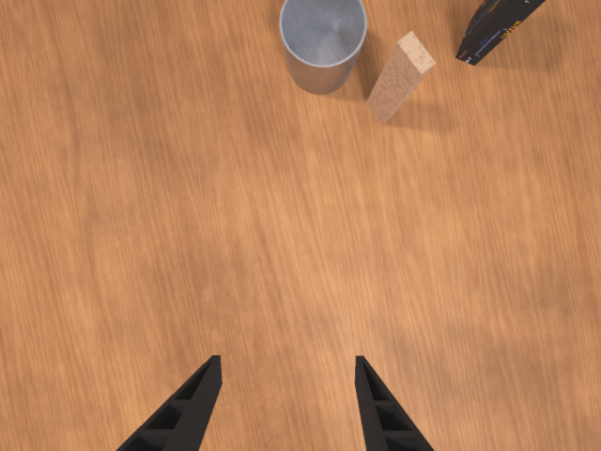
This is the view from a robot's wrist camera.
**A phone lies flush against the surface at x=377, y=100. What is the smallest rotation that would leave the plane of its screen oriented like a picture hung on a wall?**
0°

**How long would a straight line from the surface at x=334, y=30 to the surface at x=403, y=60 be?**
5.0 in

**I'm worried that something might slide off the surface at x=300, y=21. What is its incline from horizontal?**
86°

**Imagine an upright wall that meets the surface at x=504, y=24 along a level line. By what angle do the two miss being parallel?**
0°

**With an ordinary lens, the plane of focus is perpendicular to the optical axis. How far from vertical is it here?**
88°

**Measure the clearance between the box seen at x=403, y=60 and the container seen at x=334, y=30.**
1.1 in

